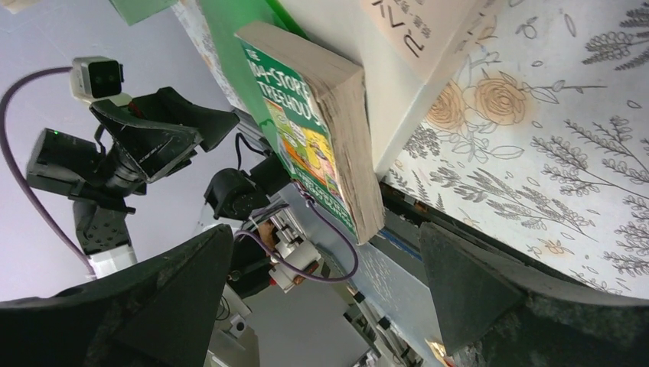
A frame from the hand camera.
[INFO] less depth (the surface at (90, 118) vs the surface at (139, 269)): surface at (139, 269)
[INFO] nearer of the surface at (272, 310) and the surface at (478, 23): surface at (478, 23)
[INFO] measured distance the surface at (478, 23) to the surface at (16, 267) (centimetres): 96.7
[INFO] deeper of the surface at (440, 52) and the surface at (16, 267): surface at (16, 267)
